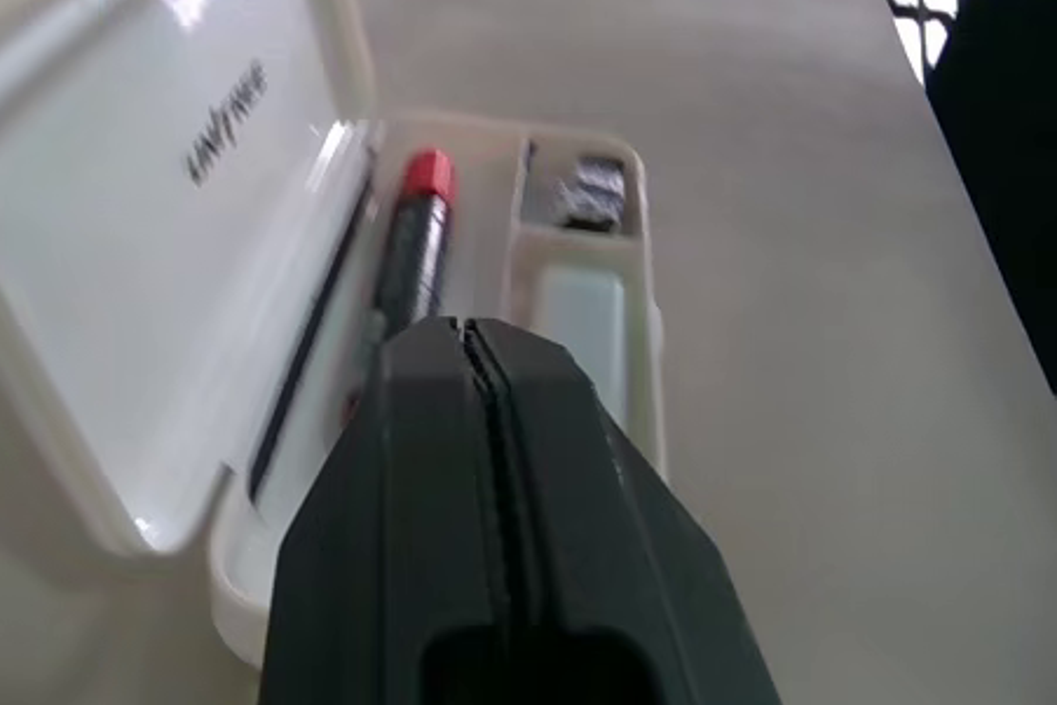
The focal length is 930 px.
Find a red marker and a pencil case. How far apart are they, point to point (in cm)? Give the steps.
Red marker: pixel (411, 249), depth ~ 24.8 cm
Pencil case: pixel (153, 174), depth ~ 17.7 cm
Difference across the image ~ 5.2 cm
Depth difference = 24.8 - 17.7 = 7.1 cm
Distance = sqrt(difference across the image**2 + depth difference**2) = sqrt(5.2**2 + 7.1**2) = 8.8 cm
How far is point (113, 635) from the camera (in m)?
0.171
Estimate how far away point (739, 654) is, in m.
0.060
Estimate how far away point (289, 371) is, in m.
0.209
